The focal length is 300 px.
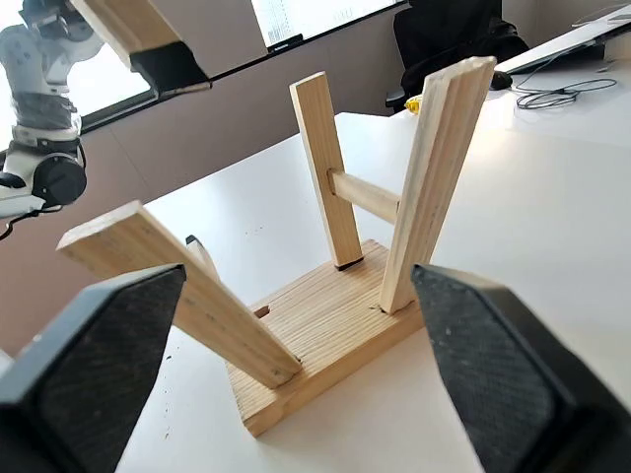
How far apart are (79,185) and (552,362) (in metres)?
0.532

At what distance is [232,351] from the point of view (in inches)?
8.84

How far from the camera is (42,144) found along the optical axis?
1.254 feet

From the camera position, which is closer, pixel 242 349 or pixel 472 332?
pixel 472 332

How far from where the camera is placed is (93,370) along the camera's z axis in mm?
61

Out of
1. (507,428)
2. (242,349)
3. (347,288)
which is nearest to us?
(507,428)

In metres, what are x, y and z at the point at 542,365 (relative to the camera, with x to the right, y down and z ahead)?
(0.039, 0.019, 0.050)

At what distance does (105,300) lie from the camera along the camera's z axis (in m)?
0.067

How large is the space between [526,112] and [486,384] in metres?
0.745

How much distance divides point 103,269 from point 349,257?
0.869ft

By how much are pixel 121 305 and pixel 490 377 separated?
0.272ft

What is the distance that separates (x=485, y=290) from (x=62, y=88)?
50.9cm

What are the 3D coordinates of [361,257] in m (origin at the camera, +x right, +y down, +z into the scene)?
(0.065, 0.006, 0.377)

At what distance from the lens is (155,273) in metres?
0.087

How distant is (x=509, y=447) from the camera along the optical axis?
57 millimetres

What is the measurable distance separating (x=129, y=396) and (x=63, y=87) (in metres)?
0.468

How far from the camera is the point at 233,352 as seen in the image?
0.740 ft

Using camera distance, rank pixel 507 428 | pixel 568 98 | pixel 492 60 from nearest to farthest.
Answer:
pixel 507 428 < pixel 492 60 < pixel 568 98

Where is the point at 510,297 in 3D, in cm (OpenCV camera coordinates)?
(4.4, 1.0, 6.6)

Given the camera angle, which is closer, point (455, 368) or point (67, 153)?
point (455, 368)

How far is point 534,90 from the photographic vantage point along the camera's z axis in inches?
26.71

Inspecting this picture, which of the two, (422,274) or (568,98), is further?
(568,98)

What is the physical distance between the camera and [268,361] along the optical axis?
0.248m
